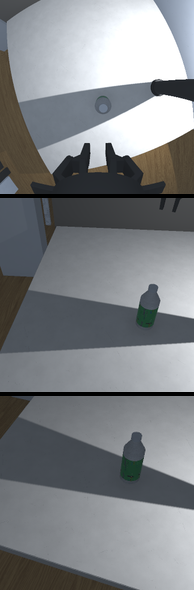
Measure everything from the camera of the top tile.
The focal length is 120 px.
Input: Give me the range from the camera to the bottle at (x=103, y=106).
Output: 39.9 centimeters
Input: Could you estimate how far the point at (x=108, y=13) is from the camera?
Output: 53.8 centimeters
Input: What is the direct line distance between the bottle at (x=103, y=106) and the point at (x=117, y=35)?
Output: 39.4 centimeters
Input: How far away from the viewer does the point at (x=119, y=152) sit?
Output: 59.4 centimeters
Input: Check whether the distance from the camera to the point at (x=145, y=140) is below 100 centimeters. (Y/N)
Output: Y
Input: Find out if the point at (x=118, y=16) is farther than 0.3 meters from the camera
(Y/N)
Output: Y
